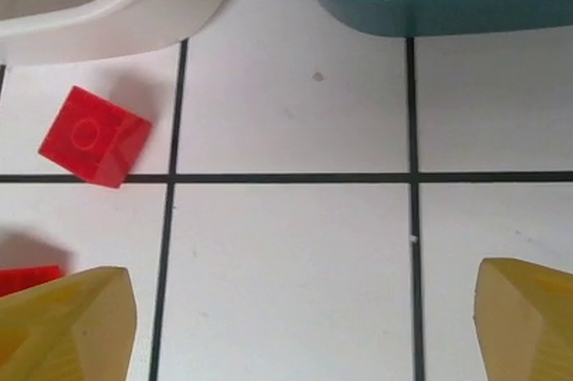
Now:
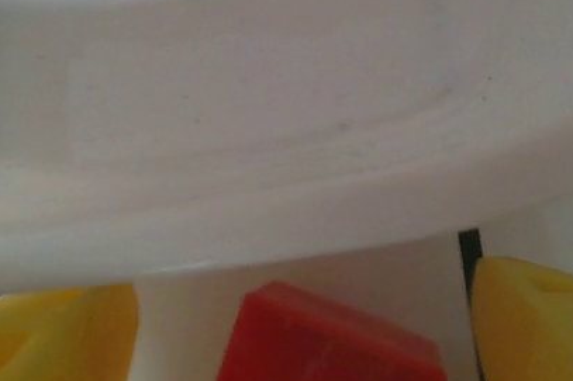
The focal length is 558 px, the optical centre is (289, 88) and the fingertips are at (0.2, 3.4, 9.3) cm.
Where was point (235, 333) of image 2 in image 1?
[66, 100]
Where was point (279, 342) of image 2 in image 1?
[80, 105]
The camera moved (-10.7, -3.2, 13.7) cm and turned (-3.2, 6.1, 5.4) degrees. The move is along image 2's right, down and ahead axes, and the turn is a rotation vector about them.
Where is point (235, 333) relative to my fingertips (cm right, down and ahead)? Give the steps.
Match in image 1: (66, 100)
Lens distortion: small
Without the rotation = (66, 100) rotated by (3.2, -6.1, -5.4) degrees = (-5, 94)
Shift in x = -5 - 235 = -240 px
Pixels from centre = -5 - 289 = -294 px
Depth = (focal length * move right - pixels from centre * move ahead) / shift = (558 * (-10.7) - (-294) * 13.7) / (-240) = (-5970.6 - (-4027.8)) / (-240) = -1942.8 / (-240) = 8.1 cm
Right of the camera = (x - centre x) * depth / focal length = (235 - 289) * 8.1 / 558 = -0.8 cm
Down from the camera = (y - centre y) * depth / focal length = (333 - 88) * 8.1 / 558 = 3.6 cm
From the fingertips = (right, down, depth) - fingertips = (-0.8, 3.6, 8.1) - (0.2, 3.4, 9.3) = (-1.0, 0.2, -1.2) cm
If I closed now, would that point be between the fingertips? yes
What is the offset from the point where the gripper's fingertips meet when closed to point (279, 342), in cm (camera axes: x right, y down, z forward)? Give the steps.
Match in image 1: (80, 105)
Lens distortion: small
Without the rotation = (80, 105) rotated by (3.2, -6.1, -5.4) degrees = (11, 97)
Shift in x = 11 - 279 = -268 px
Pixels from centre = 11 - 289 = -278 px
Depth = (focal length * move right - pixels from centre * move ahead) / shift = (558 * (-10.7) - (-278) * 13.7) / (-268) = (-5970.6 - (-3808.6)) / (-268) = -2162 / (-268) = 8.1 cm
Right of the camera = (x - centre x) * depth / focal length = (279 - 289) * 8.1 / 558 = -0.1 cm
Down from the camera = (y - centre y) * depth / focal length = (342 - 88) * 8.1 / 558 = 3.7 cm
From the fingertips = (right, down, depth) - fingertips = (-0.1, 3.7, 8.1) - (0.2, 3.4, 9.3) = (-0.3, 0.3, -1.2) cm
If I closed now, would that point be between the fingertips? yes
